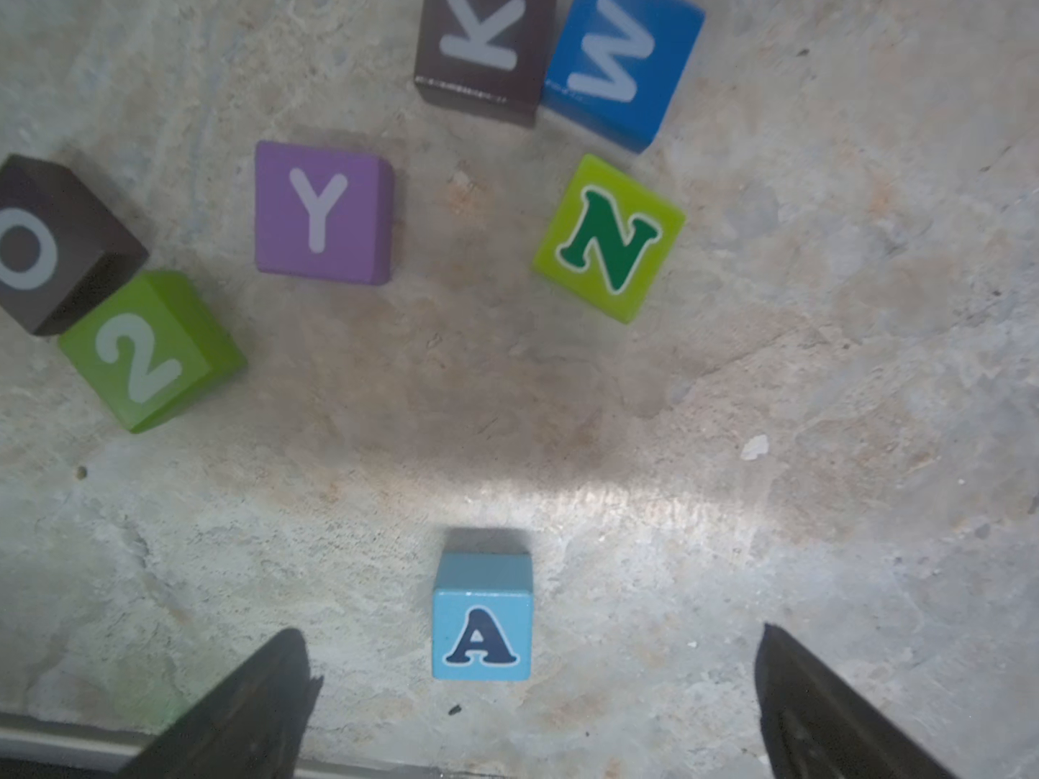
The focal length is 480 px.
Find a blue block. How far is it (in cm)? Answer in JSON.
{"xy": [629, 34], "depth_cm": 11.0}
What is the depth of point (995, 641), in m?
0.16
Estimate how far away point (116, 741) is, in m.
0.16
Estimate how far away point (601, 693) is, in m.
0.16
